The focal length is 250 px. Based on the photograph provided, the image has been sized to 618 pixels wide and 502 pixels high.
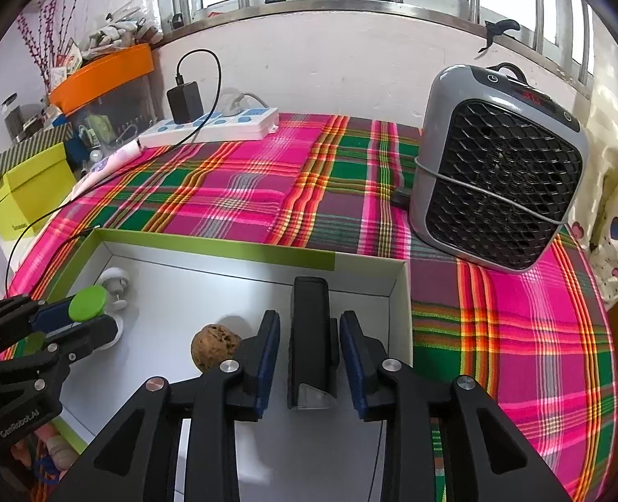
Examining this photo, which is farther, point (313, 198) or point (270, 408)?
point (313, 198)

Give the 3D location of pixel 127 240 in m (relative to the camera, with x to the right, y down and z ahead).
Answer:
(-0.139, -0.009, 0.156)

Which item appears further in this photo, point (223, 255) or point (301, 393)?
point (223, 255)

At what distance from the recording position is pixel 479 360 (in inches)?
4.44

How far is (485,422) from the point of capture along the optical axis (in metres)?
0.05

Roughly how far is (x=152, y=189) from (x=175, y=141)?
13.4 centimetres

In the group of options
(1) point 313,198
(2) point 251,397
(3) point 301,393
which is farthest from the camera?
(1) point 313,198

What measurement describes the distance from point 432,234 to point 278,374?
13.0 centimetres

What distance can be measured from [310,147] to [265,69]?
9.76 inches

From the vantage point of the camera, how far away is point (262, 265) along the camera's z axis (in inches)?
5.63

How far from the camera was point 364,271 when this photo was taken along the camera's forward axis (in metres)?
0.13

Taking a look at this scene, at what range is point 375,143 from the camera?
292 millimetres

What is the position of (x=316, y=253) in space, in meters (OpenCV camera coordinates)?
(0.004, 0.001, 0.127)

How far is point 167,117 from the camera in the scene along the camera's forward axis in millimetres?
488

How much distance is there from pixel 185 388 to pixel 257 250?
0.08m

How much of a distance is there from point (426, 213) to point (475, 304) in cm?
6.9

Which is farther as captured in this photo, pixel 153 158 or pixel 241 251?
pixel 153 158

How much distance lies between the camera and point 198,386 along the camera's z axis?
0.07m

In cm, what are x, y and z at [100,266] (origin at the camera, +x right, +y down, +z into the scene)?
(-18.3, 1.3, 16.4)

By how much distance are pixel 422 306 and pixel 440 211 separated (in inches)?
2.37

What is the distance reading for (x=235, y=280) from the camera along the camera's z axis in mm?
157

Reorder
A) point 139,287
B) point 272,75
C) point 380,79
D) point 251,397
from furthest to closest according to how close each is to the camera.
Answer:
point 272,75, point 380,79, point 139,287, point 251,397

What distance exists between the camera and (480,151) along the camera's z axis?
0.343 feet
